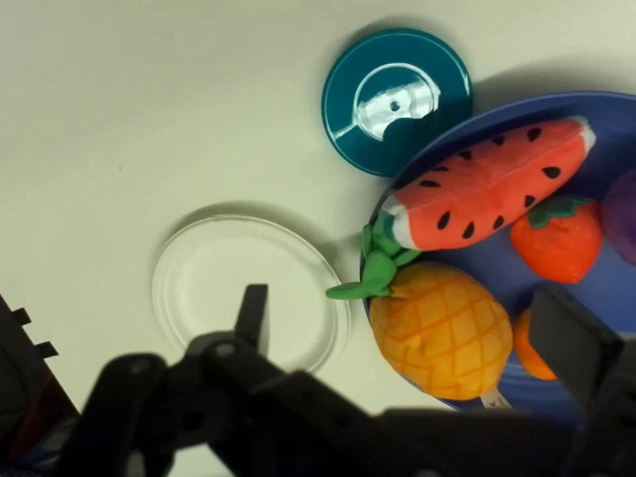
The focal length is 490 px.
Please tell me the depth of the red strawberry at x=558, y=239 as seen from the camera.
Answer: Roughly 29.7 centimeters from the viewpoint.
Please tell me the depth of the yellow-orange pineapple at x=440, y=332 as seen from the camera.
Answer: Roughly 30.3 centimeters from the viewpoint.
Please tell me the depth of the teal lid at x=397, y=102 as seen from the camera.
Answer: Roughly 33.1 centimeters from the viewpoint.
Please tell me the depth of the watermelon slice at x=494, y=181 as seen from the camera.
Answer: Roughly 28.4 centimeters from the viewpoint.
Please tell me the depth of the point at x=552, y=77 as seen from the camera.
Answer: Roughly 31.0 centimeters from the viewpoint.
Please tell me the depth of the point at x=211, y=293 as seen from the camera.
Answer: Roughly 43.0 centimeters from the viewpoint.
